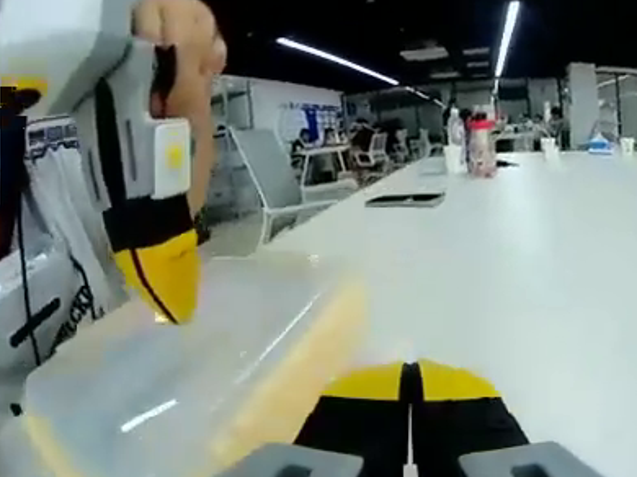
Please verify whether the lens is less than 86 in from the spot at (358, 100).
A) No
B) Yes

A

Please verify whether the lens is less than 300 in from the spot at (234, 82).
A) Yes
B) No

A

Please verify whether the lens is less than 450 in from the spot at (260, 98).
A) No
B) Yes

B

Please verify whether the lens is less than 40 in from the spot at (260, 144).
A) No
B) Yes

A

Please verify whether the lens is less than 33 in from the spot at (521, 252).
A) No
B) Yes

B

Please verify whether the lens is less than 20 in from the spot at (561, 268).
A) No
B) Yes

B

